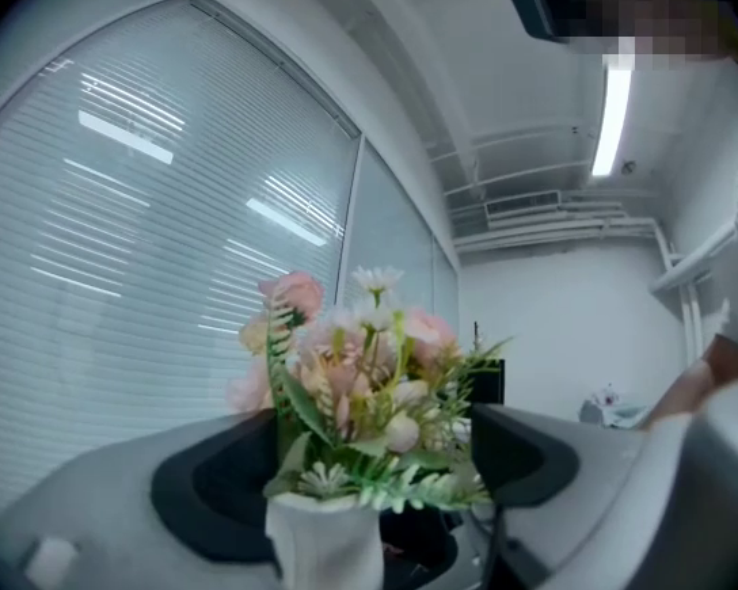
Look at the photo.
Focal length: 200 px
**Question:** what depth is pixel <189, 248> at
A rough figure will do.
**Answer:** 0.4m

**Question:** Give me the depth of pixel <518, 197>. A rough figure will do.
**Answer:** 1.9m

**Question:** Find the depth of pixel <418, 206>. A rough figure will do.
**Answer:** 1.5m

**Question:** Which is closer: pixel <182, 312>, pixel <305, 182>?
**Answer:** pixel <182, 312>

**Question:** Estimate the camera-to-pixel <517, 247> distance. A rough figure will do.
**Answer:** 2.4m

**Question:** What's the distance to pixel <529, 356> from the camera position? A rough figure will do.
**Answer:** 1.9m

